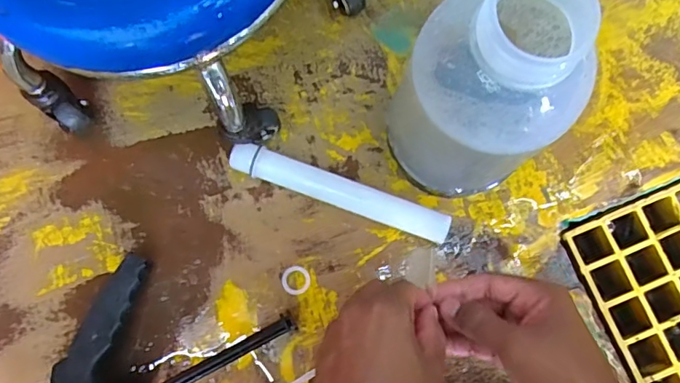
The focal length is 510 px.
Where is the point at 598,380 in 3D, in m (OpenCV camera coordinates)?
(0.152, 0.111, 0.303)

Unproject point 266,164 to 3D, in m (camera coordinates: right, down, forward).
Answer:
(-0.069, -0.026, 0.485)

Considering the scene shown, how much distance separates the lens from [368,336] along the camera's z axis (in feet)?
0.93

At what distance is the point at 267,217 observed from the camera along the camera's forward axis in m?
0.50

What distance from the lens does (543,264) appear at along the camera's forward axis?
495 mm

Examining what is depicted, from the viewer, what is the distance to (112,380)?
0.45 m

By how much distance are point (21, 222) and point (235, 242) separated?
211mm

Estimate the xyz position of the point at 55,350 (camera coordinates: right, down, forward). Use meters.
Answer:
(-0.265, 0.148, 0.480)

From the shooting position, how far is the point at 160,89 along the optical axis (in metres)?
0.53

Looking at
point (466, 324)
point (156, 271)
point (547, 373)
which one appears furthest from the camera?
point (156, 271)

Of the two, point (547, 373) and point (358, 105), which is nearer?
point (547, 373)

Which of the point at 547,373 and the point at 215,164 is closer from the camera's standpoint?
the point at 547,373

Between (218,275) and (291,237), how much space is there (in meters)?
0.08

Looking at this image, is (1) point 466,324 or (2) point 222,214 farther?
(2) point 222,214

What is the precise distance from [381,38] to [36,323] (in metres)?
0.44

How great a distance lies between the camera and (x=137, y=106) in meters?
0.52

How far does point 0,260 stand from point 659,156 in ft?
2.15

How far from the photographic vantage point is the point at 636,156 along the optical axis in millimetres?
510

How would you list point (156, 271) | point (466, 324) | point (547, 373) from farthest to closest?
1. point (156, 271)
2. point (466, 324)
3. point (547, 373)

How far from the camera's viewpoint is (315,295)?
48.7cm

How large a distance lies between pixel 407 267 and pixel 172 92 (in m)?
0.29

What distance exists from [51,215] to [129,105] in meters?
0.13

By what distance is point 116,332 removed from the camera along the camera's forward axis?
0.45 m
